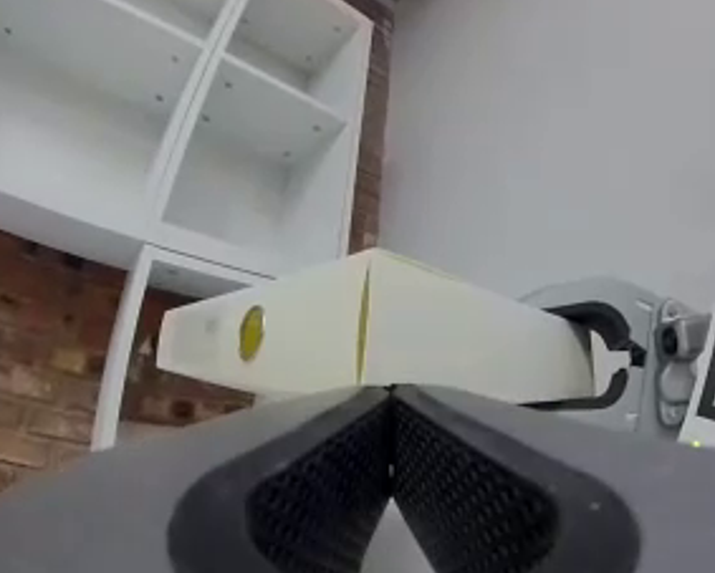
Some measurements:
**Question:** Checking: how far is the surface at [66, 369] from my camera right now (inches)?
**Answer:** 25.7 inches

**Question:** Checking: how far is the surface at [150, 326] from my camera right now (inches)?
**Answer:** 29.0 inches

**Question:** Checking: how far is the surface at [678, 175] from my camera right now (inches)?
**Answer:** 20.0 inches

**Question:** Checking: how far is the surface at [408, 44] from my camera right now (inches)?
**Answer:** 48.9 inches

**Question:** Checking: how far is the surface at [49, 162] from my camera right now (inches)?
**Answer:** 23.1 inches

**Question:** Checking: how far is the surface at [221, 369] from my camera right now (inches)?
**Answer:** 9.9 inches

